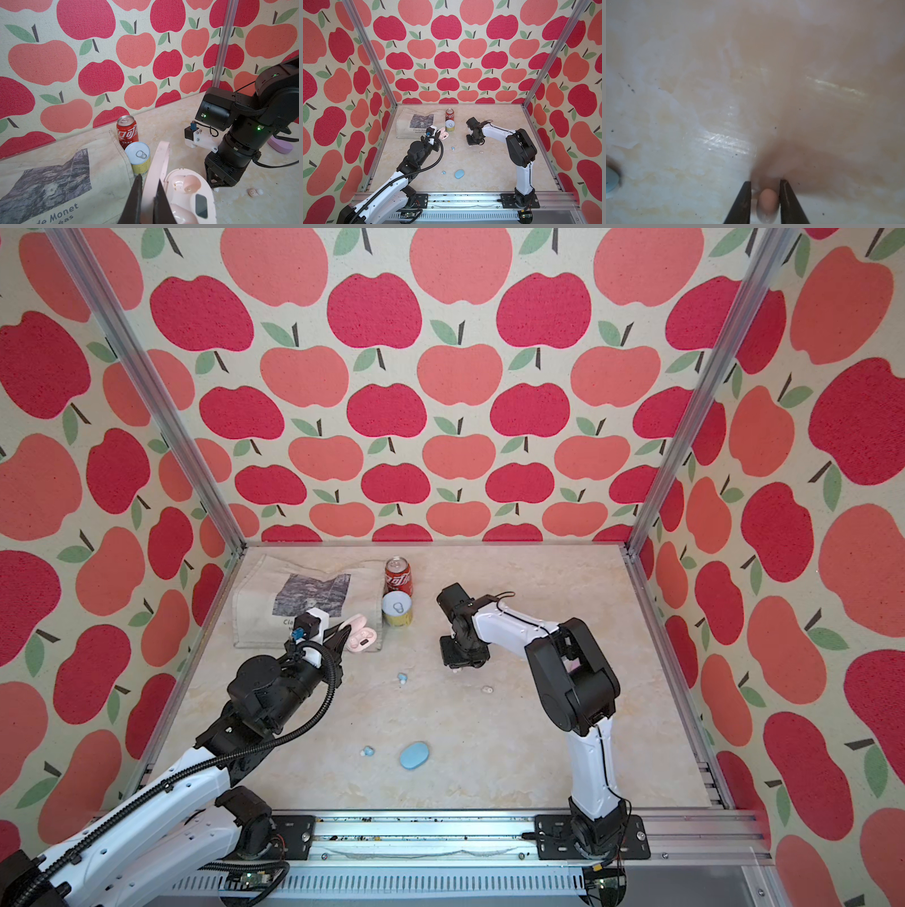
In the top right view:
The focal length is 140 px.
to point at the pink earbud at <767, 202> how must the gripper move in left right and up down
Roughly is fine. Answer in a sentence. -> You point straight at the pink earbud at <767, 202> after moving 2 millimeters to the right and 2 millimeters down.
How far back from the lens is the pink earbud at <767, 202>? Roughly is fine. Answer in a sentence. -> From the viewpoint of this photo, the pink earbud at <767, 202> is 90 millimeters away.
